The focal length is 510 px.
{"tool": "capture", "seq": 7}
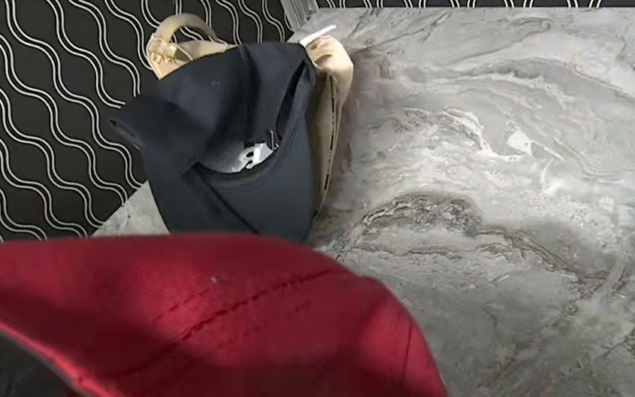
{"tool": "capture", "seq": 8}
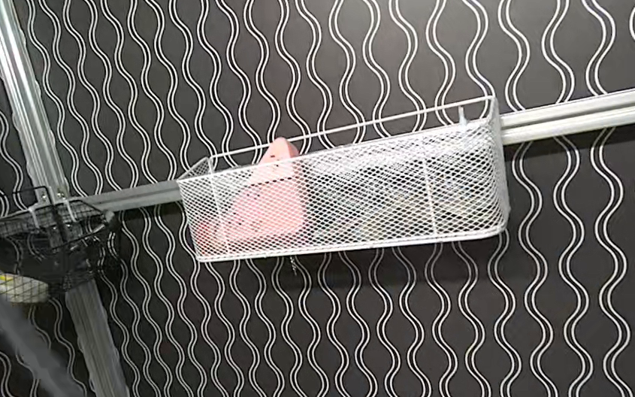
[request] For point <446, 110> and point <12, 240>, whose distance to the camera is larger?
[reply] Point <12, 240> is further.
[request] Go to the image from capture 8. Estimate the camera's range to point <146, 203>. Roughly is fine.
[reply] Depth: 83 centimetres.
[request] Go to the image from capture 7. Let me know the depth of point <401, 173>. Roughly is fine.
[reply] 54 centimetres or so.
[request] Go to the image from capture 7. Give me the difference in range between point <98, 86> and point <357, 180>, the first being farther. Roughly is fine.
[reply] Just about 18 centimetres.
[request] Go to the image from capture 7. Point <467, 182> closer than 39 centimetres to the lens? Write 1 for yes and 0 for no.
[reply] 0
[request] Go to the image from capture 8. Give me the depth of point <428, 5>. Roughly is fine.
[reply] Around 62 centimetres.
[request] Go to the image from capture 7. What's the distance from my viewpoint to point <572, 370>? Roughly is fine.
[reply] 34 centimetres from the camera.
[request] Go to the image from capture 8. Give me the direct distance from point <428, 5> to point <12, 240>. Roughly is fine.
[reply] Looks like 73 centimetres.
